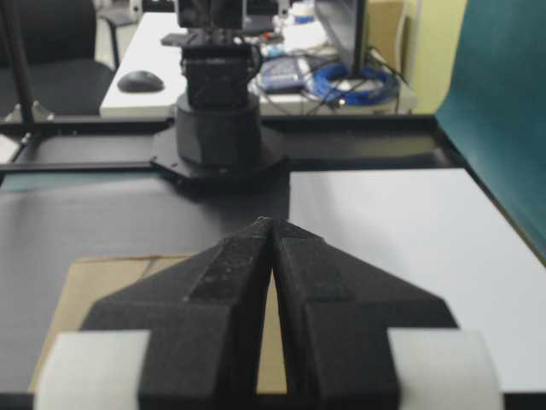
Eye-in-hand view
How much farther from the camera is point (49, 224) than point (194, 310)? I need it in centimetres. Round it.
It's 50 cm farther away.
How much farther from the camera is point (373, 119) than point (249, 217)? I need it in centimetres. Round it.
It's 19 cm farther away.
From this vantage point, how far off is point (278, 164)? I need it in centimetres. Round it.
65 cm.
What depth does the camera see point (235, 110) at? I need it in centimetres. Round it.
60 cm, roughly.
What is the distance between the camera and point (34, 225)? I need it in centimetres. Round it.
Roughly 58 cm from the viewpoint.
